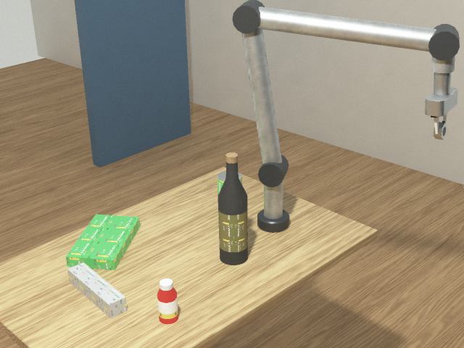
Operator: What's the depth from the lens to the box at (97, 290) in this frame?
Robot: About 5.5 feet.
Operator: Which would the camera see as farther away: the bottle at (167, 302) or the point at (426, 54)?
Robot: The point at (426, 54).
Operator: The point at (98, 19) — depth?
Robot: About 13.1 feet.
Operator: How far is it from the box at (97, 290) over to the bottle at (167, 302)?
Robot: About 0.6 feet.
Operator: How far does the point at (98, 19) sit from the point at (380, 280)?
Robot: About 7.1 feet.
